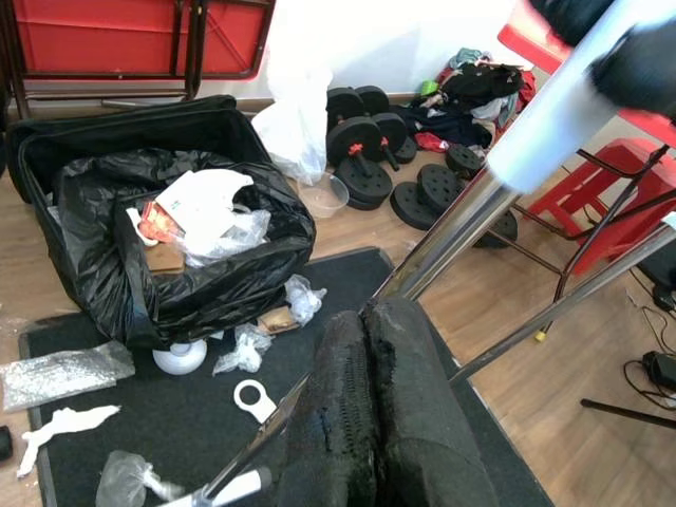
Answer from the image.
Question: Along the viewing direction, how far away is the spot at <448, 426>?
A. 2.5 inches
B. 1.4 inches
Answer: A

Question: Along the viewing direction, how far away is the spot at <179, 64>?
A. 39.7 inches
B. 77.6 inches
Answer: A

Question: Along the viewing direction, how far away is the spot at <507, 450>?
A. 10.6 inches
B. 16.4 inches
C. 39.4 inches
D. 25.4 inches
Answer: C

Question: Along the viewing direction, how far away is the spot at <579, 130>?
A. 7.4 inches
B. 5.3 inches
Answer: B

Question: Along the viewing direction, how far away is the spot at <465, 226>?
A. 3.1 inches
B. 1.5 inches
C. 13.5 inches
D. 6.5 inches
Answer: D

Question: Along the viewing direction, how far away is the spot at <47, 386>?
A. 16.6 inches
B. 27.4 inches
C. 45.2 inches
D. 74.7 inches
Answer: B

